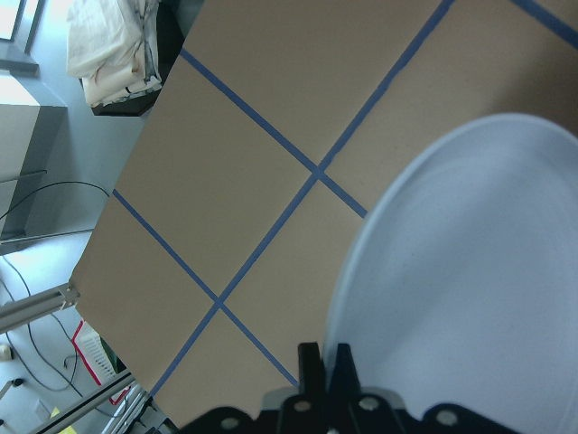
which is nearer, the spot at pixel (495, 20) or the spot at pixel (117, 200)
The spot at pixel (495, 20).
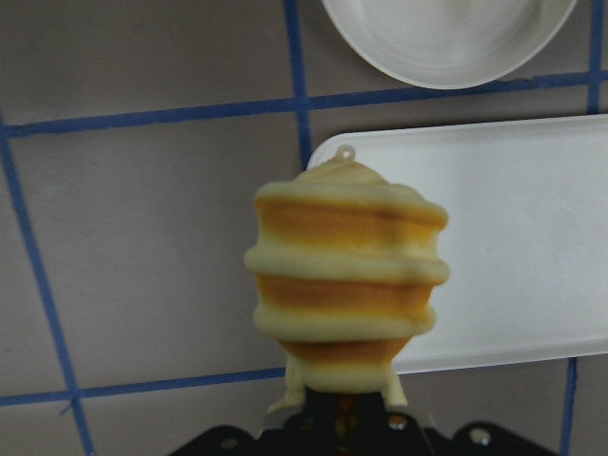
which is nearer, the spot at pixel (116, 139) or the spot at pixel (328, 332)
The spot at pixel (328, 332).
